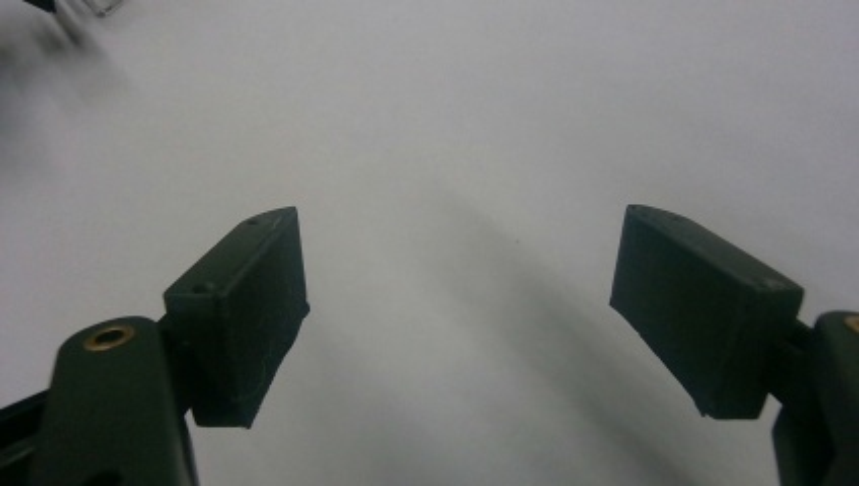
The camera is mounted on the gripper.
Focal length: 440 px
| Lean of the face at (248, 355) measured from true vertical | 10° |
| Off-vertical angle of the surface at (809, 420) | 19° |
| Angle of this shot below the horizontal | 61° |
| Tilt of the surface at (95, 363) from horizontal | 39° |
